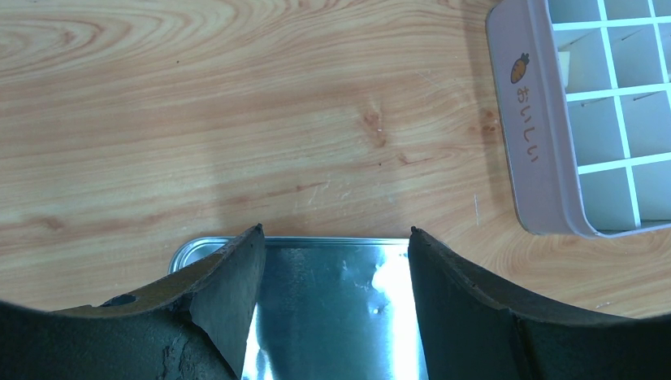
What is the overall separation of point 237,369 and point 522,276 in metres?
0.225

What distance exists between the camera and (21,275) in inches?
7.96

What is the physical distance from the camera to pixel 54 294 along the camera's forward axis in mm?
204

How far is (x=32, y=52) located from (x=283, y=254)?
7.70 inches

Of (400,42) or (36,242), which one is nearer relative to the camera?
(36,242)

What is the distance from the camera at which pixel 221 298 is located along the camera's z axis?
0.092m

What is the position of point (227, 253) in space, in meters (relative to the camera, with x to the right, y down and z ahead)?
(-0.033, 0.019, 0.107)

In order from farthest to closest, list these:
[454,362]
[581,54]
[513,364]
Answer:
[581,54] → [454,362] → [513,364]

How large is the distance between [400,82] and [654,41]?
17.2cm

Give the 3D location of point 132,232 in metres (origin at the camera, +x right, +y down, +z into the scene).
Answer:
(-0.124, 0.026, 0.214)

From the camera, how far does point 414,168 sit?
0.816 ft

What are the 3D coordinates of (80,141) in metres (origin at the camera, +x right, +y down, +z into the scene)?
(-0.155, -0.029, 0.213)

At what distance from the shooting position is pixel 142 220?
0.707 feet

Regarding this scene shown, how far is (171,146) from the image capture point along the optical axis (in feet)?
0.729

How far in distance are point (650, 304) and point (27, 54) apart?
1.556ft

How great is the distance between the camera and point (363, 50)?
249 millimetres

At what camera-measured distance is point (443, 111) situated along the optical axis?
0.840 feet

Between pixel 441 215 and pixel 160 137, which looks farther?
pixel 441 215

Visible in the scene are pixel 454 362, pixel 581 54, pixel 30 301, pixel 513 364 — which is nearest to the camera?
pixel 513 364

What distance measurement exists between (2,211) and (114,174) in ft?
0.206

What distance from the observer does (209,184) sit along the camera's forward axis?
0.224m

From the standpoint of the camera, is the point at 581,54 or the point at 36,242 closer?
the point at 36,242

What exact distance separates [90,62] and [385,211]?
21.0cm
